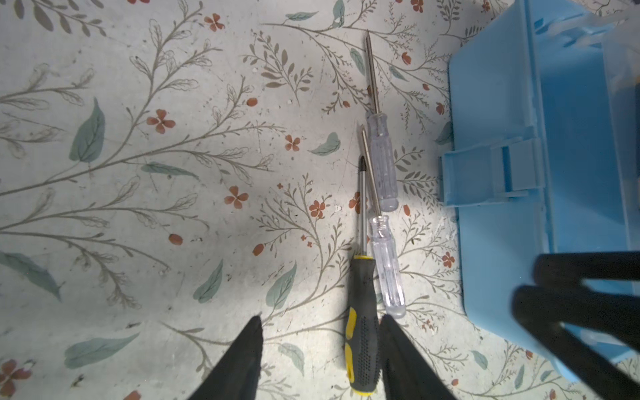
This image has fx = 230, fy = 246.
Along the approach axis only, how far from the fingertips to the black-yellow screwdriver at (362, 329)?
3.8 centimetres
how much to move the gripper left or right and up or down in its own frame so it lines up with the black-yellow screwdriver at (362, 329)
right by 2.9 centimetres, then down by 5.3 centimetres
